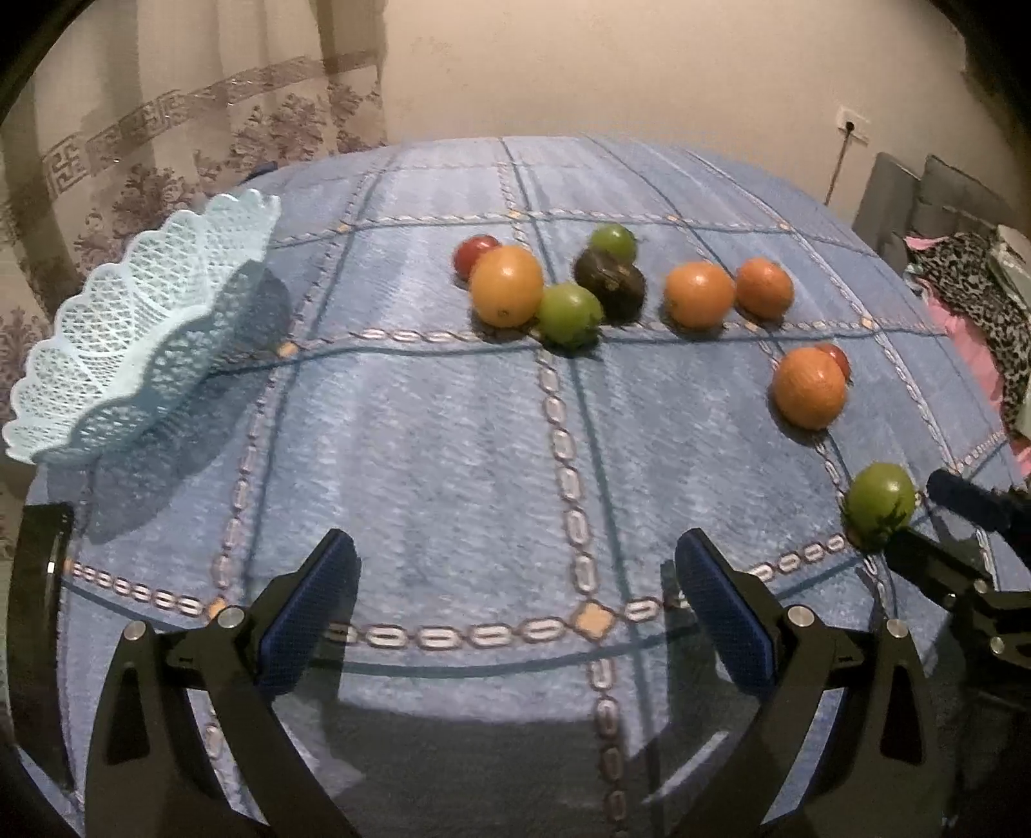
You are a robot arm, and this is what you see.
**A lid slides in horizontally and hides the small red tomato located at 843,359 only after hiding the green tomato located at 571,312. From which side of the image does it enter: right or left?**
left

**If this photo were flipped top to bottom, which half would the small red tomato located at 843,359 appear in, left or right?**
right

